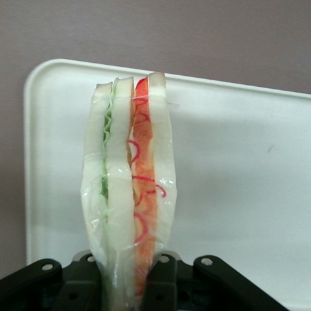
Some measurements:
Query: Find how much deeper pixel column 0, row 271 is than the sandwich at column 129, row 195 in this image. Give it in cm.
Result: Approx. 16.9 cm
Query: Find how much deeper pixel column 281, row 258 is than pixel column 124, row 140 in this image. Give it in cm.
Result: Approx. 17.9 cm
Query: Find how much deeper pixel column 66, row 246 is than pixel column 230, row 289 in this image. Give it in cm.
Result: Approx. 18.1 cm
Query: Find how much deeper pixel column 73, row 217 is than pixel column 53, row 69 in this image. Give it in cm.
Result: Approx. 4.4 cm
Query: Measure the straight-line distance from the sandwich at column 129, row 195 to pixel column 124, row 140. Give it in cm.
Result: Approx. 2.8 cm
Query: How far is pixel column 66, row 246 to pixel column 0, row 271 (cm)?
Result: Approx. 8.9 cm
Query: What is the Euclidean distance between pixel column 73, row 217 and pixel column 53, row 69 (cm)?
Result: Approx. 15.1 cm
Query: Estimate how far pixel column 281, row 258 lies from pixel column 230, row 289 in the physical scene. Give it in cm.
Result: Approx. 25.3 cm
